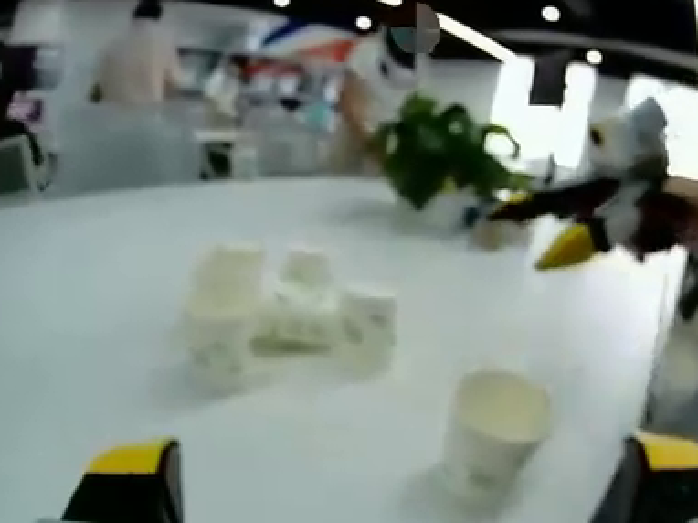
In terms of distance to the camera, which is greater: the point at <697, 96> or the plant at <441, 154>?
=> the point at <697, 96>
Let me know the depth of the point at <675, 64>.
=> 304.2 cm
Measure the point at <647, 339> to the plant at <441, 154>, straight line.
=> 53.9 cm
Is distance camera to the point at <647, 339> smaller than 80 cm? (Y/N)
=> Y
